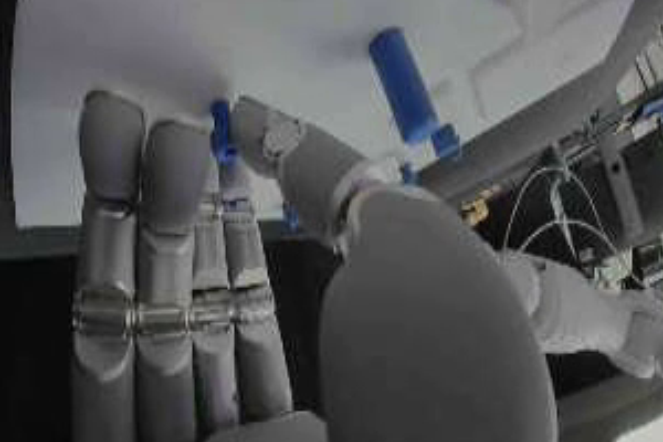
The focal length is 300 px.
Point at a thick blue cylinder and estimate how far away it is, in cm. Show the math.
Pixel: (396, 67)
Endpoints: (381, 31), (424, 138)
Size in the image = sqrt((424 - 381)^2 + (138 - 31)^2) = 115 px
True size ≈ 4.2 cm
Depth = focal length * true size / size in the image = 300 * 4.2 / 115 = 11.0 cm
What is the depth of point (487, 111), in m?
0.240
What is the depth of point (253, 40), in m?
0.099
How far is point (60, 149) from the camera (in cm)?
10.9
